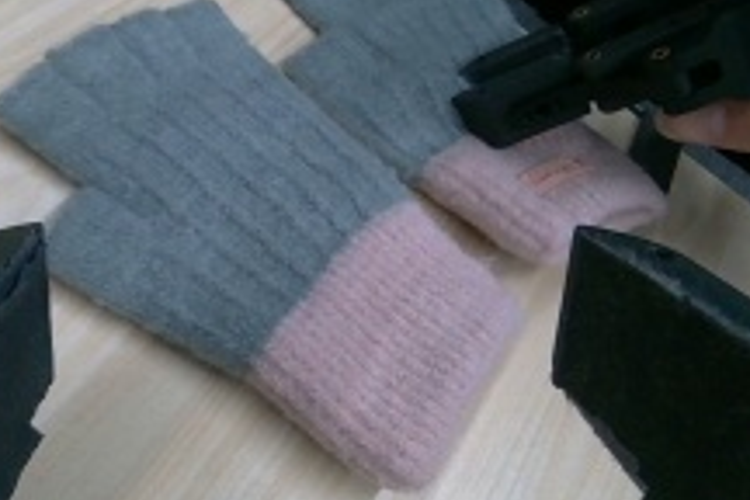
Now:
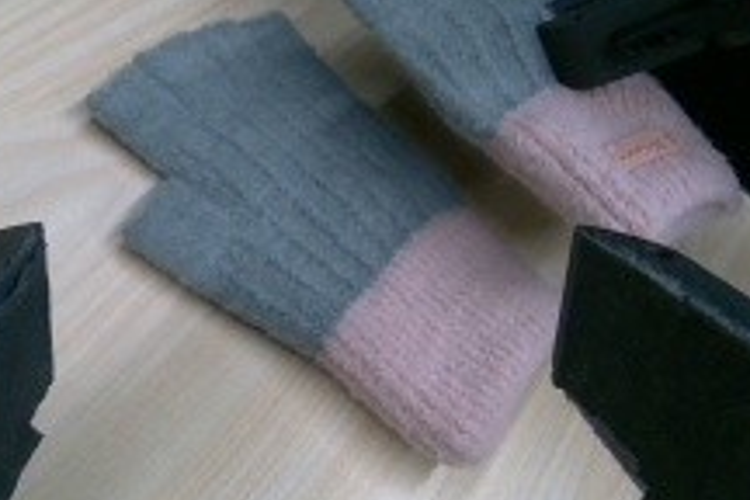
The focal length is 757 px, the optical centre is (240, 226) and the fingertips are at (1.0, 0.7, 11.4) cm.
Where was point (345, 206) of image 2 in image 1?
[277, 209]
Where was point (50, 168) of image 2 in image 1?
out of view
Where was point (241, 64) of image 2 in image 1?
[165, 57]
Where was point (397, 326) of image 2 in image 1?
[334, 341]
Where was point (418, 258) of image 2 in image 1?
[357, 263]
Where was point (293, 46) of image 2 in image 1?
[224, 35]
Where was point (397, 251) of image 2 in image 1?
[334, 257]
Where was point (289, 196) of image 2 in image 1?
[217, 201]
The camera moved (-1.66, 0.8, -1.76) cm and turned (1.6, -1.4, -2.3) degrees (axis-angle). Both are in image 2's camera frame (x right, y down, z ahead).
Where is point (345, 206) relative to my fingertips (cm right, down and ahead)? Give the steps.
Match in image 1: (277, 209)
Lens distortion: small
Without the rotation = (277, 209) rotated by (-1.6, 1.4, 2.3) degrees = (296, 232)
Shift in x = 296 - 345 = -49 px
Pixels from centre = 296 - 240 = 56 px
Depth = (focal length * move right - pixels from centre * move ahead) / shift = (757 * (-1.66) - 56 * (-1.76)) / (-49) = (-1256.62 - (-98.56)) / (-49) = -1158.06 / (-49) = 23.6 cm
Right of the camera = (x - centre x) * depth / focal length = (345 - 240) * 23.6 / 757 = 3.3 cm
Down from the camera = (y - centre y) * depth / focal length = (206 - 226) * 23.6 / 757 = -0.6 cm
Offset = (right, down, depth) - fingertips = (3.3, -0.6, 23.6) - (1.0, 0.7, 11.4) = (2.3, -1.3, 12.2) cm
Between the fingers? no
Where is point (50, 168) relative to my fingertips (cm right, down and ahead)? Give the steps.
Match in image 1: out of view, so can't triangulate
Estimated depth: about 22.5 cm
Right of the camera = (x - centre x) * depth / focal length = (50 - 240) * 22.5 / 757 = -5.6 cm
Down from the camera = (y - centre y) * depth / focal length = (168 - 226) * 22.5 / 757 = -1.7 cm
Offset = (right, down, depth) - fingertips = (-5.6, -1.7, 22.5) - (1.0, 0.7, 11.4) = (-6.6, -2.4, 11.1) cm
Between the fingers? no
